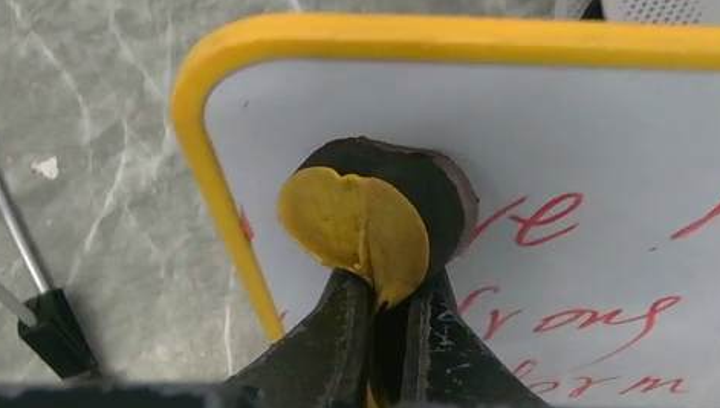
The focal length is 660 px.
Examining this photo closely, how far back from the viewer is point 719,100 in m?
0.122

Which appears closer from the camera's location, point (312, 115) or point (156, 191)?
point (312, 115)

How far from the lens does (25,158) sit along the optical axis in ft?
1.138

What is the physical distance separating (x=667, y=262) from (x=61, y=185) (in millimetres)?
293

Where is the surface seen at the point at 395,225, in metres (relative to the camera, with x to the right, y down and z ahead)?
(0.007, 0.004, 0.121)

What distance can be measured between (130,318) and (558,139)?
267 millimetres

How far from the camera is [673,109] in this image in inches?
4.91

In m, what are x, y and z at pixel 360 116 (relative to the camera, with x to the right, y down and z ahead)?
(0.000, -0.017, 0.133)

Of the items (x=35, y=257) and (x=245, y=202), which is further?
(x=35, y=257)

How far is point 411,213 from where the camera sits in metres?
0.119

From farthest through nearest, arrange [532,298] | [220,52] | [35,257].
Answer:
[35,257] → [532,298] → [220,52]

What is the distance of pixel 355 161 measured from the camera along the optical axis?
0.126m

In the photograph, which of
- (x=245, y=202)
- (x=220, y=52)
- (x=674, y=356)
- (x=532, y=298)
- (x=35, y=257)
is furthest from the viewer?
(x=35, y=257)

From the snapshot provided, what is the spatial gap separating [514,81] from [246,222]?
0.238 feet

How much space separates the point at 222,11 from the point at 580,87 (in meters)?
0.282

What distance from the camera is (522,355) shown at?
202 mm

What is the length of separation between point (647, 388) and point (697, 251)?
0.078 meters

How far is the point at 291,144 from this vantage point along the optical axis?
0.459ft

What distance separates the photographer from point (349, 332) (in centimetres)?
9.9

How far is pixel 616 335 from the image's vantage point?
0.629 ft

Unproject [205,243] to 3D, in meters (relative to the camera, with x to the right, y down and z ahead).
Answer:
(-0.078, 0.020, 0.348)

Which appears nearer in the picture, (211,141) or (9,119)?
(211,141)

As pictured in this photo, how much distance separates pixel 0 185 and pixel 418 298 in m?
0.292
